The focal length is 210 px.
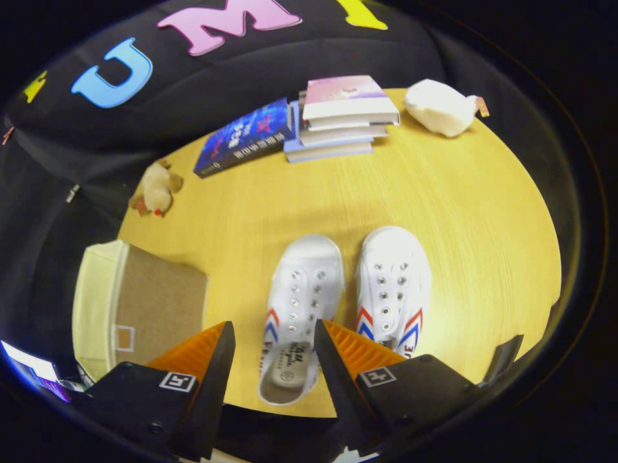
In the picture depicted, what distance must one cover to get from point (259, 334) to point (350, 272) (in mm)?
157

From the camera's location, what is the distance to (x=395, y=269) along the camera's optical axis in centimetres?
21.0

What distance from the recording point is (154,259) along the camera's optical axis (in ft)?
0.72

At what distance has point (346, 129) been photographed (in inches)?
12.45

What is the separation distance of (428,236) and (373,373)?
0.24 meters

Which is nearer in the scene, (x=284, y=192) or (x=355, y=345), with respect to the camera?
(x=355, y=345)

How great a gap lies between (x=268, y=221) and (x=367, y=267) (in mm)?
186

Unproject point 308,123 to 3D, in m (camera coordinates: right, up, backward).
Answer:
(0.007, 0.225, -0.337)

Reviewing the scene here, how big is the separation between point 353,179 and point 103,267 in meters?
0.50

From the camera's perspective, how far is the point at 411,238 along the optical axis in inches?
8.90

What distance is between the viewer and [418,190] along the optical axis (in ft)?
0.96

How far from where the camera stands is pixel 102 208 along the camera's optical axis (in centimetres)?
71.6

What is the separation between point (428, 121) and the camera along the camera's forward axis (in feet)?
0.99

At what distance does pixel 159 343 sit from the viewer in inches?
7.48

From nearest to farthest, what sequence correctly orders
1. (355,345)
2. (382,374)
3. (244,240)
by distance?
(382,374) < (355,345) < (244,240)

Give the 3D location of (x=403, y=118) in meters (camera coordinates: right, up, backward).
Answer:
(0.230, 0.294, -0.379)

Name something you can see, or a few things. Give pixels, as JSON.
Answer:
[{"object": "table", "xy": [474, 212]}]

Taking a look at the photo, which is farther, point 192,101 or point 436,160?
point 192,101
